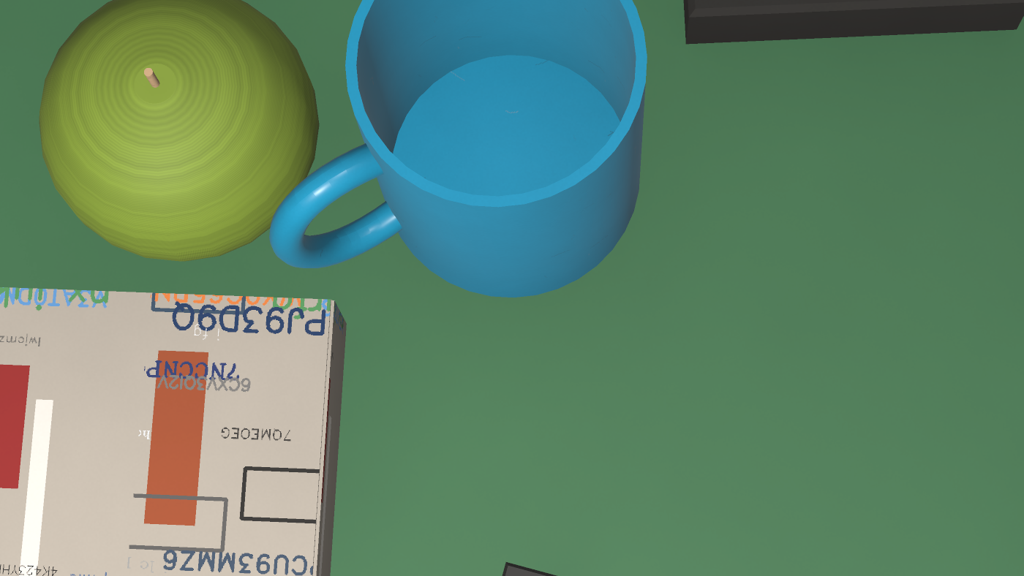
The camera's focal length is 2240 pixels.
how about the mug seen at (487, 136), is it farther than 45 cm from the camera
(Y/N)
Y
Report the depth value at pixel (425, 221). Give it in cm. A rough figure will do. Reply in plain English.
From the look of it, pixel (425, 221) is 63 cm from the camera.
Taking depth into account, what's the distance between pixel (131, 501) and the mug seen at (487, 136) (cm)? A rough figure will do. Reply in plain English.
Measured point to point, pixel (131, 501) and the mug seen at (487, 136) are 16 cm apart.
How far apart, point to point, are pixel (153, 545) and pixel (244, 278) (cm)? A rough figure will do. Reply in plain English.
The vector from pixel (153, 545) to pixel (244, 278) has a length of 10 cm.
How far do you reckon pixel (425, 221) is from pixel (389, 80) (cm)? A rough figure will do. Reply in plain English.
The Euclidean distance from pixel (425, 221) to pixel (389, 80) measures 6 cm.
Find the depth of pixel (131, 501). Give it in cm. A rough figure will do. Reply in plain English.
Pixel (131, 501) sits 66 cm from the camera.
